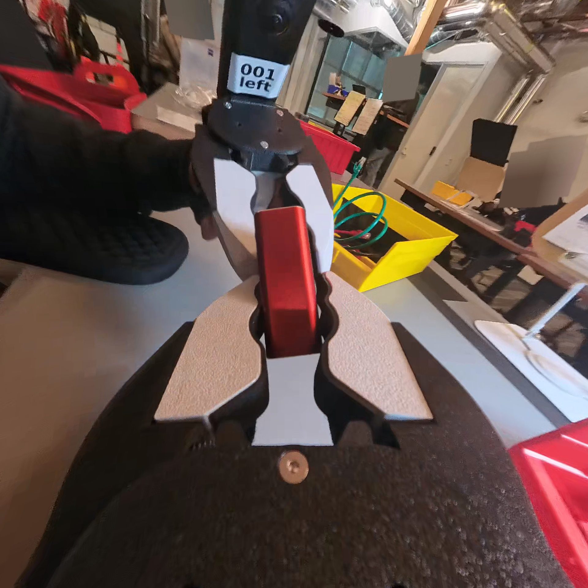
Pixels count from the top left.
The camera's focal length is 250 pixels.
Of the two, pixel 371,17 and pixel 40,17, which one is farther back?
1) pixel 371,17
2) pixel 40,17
1)
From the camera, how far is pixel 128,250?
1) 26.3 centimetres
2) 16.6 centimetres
1)
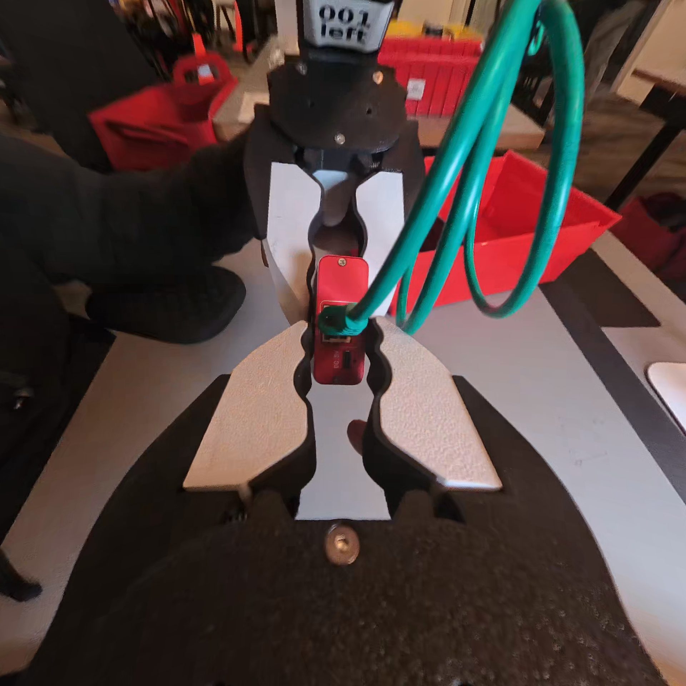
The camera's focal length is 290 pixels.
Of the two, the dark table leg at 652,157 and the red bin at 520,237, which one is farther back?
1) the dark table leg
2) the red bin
1)
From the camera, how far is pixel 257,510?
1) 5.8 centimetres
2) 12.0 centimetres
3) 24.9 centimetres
1)
